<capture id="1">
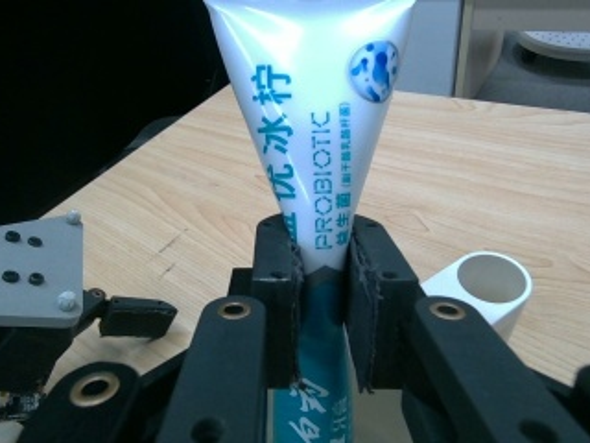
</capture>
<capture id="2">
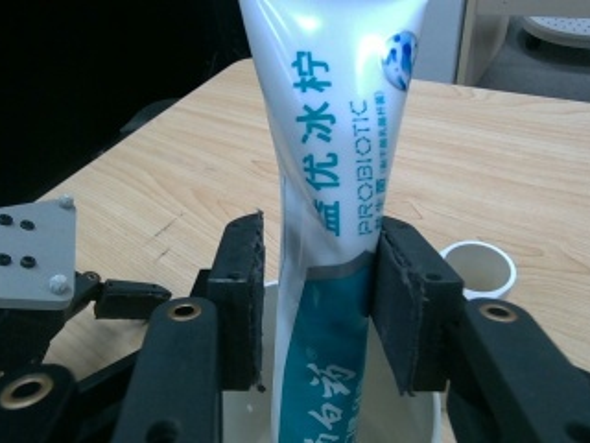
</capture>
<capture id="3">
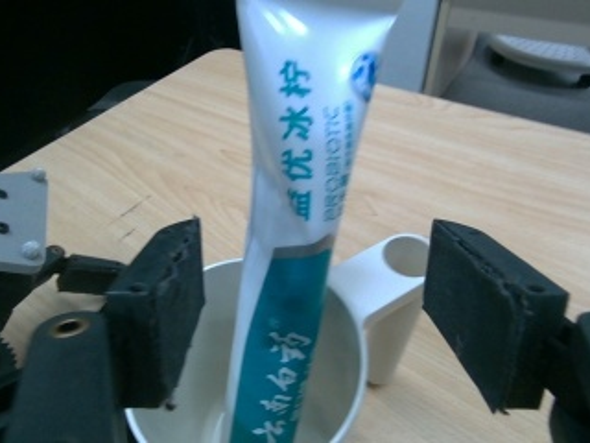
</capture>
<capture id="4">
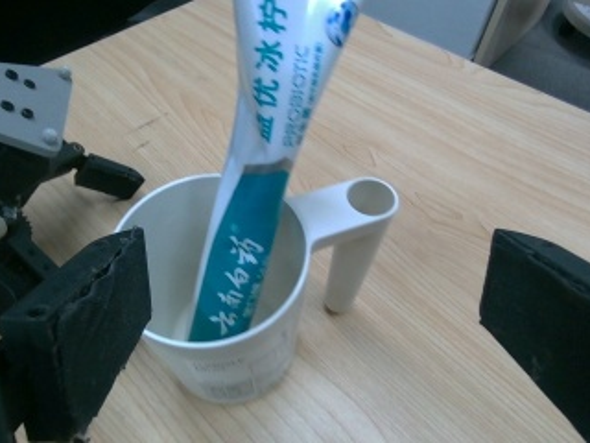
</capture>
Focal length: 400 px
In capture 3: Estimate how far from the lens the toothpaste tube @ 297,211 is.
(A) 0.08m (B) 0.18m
A
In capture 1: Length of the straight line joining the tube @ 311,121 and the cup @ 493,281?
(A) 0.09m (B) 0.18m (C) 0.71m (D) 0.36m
A
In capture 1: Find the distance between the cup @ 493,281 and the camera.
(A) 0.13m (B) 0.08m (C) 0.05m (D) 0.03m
A
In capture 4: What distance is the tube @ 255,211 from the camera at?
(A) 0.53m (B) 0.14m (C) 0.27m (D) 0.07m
B
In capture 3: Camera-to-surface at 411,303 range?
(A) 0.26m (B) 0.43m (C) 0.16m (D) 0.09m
C
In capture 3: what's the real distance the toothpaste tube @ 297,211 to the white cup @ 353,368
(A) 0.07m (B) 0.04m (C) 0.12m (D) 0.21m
A
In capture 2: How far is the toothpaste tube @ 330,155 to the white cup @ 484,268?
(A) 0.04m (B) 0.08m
B
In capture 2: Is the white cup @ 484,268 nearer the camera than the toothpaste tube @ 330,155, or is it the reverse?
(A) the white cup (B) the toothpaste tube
B
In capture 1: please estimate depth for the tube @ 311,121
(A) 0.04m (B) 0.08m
B
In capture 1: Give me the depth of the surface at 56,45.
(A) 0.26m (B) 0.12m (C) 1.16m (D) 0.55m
C
